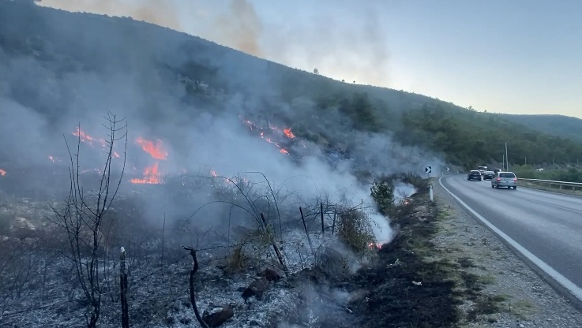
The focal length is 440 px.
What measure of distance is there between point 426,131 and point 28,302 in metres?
62.6

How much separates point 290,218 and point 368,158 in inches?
933

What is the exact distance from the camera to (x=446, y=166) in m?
60.8

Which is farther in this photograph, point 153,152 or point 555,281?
point 153,152

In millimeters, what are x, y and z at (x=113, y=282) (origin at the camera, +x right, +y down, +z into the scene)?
(-2614, 1748, 6447)

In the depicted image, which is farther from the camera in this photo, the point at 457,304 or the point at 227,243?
the point at 227,243

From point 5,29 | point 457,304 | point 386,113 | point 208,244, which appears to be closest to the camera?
point 457,304

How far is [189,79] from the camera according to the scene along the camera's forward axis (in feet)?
98.5

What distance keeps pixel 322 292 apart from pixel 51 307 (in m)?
3.69

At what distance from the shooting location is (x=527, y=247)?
781 cm

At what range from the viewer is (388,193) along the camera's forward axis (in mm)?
14298

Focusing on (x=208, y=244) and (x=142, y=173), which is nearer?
(x=208, y=244)

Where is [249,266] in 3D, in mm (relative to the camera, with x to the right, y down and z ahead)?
(-682, 1678, 7136)

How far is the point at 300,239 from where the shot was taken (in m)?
9.01

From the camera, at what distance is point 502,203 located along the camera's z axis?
16.7 meters

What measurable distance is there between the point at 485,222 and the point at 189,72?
26.1 meters

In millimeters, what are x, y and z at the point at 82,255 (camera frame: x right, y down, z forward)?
(-3736, 1648, 7850)

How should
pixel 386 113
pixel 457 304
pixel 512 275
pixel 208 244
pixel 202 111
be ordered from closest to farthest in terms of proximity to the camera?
1. pixel 457 304
2. pixel 512 275
3. pixel 208 244
4. pixel 202 111
5. pixel 386 113

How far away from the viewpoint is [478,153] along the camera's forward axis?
231 feet

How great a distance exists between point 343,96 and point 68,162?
4622 centimetres

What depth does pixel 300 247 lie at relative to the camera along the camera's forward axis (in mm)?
8451

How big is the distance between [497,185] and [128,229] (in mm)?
23522

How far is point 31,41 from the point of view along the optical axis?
26.7 metres
